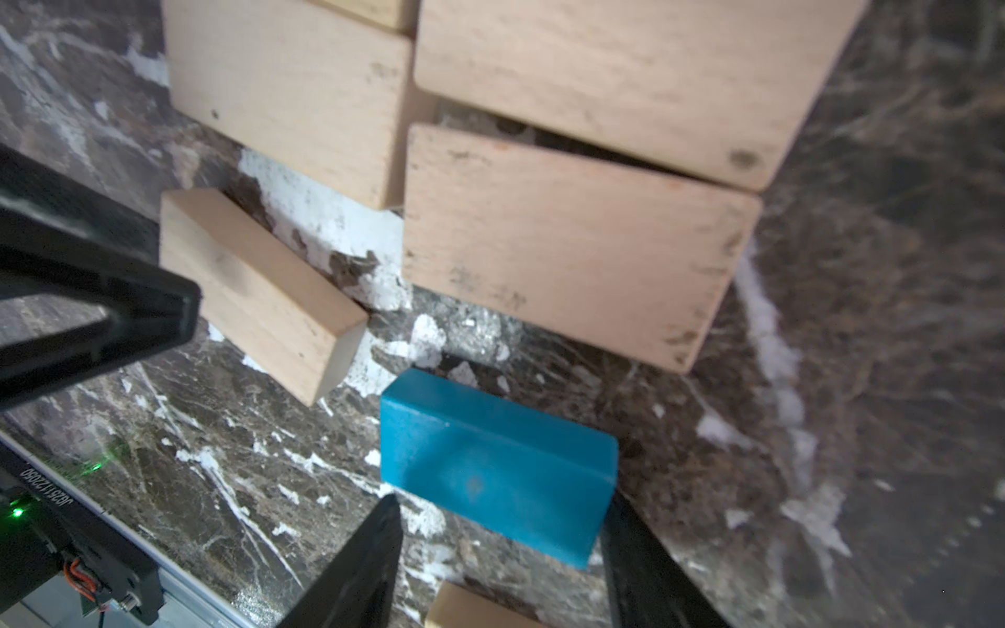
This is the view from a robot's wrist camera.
<question>What's your best estimate of how long the teal rectangular block at 514,467 is? A rough figure will do. Answer in a sentence.</question>
<answer>I'd put the teal rectangular block at 514,467 at 6 cm.</answer>
<question>how wide would u say the teal rectangular block at 514,467 is
A rough figure will do. Answer in a sentence.</question>
<answer>I'd estimate 3 cm.</answer>
